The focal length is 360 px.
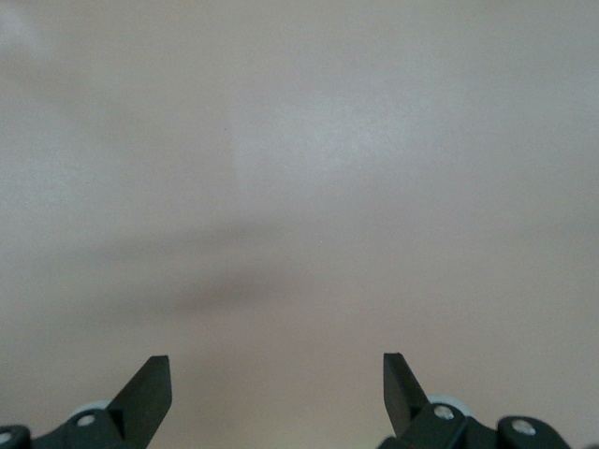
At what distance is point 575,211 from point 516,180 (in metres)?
0.127

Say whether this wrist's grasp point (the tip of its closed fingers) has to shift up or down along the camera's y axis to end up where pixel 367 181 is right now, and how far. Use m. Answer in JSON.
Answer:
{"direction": "up", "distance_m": 0.135}

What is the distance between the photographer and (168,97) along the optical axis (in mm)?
581

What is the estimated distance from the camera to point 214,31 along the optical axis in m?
0.570

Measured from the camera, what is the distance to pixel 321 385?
667 millimetres

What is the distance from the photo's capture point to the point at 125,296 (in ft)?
2.050

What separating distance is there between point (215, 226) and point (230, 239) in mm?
34

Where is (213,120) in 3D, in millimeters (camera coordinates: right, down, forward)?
(-144, -173, 590)

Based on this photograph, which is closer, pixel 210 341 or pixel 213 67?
pixel 213 67

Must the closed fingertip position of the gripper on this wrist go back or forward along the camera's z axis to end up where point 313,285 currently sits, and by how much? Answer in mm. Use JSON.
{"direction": "forward", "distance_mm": 475}

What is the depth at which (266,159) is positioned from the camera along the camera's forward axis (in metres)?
0.603

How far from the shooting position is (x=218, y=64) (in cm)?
57.7

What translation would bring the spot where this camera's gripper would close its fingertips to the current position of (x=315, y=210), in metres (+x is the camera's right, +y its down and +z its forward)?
(0.035, -0.085, 0.456)

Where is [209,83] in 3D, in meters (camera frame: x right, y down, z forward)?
(-0.149, -0.229, 0.581)

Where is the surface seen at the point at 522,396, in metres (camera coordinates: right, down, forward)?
(0.423, 0.327, 0.687)

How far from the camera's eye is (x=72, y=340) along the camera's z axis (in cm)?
63.3

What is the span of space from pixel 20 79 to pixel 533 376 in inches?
40.58

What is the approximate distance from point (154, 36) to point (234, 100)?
6.14 inches

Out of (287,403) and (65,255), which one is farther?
(287,403)

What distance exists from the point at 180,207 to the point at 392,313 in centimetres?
41.7

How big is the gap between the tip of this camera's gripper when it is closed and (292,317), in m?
0.492

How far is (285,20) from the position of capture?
573 millimetres

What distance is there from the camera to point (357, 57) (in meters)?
0.586

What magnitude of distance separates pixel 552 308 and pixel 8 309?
972 millimetres

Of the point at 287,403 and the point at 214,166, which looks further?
the point at 287,403
